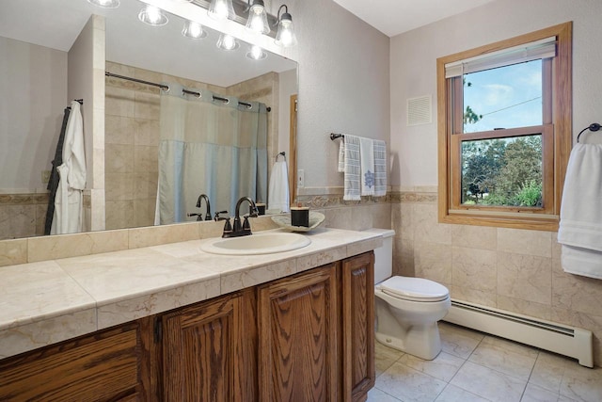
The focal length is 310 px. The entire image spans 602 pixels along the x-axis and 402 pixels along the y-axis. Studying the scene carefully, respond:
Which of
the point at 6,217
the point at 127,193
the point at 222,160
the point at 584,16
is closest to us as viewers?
the point at 6,217

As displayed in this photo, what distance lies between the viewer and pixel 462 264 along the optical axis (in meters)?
2.47

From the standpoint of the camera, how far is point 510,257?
2.25m

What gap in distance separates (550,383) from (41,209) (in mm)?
2647

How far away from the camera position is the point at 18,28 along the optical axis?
1.07 m

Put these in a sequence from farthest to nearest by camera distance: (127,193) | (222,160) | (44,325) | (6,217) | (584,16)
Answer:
(584,16)
(222,160)
(127,193)
(6,217)
(44,325)

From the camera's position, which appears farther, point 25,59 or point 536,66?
point 536,66

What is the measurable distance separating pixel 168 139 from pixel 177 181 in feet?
0.64

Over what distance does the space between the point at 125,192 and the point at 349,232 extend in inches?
43.2

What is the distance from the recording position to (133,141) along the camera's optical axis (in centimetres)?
132

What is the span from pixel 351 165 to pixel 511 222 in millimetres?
1233

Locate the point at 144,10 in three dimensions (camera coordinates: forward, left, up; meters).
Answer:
(1.36, 0.69, 0.84)

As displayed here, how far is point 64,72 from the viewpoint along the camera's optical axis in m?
1.15

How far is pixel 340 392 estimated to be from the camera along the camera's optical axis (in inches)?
55.4

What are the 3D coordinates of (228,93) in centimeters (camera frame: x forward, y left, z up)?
(165, 39, 57)

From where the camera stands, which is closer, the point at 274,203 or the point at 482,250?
the point at 274,203

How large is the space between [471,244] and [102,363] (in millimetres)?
2478

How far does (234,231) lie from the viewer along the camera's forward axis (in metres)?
1.54

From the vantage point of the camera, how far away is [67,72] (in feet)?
3.79

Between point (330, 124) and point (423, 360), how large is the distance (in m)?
1.71

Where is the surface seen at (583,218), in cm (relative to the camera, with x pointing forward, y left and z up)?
(187, -171, -11)

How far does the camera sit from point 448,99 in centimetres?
253

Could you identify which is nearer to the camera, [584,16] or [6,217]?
[6,217]
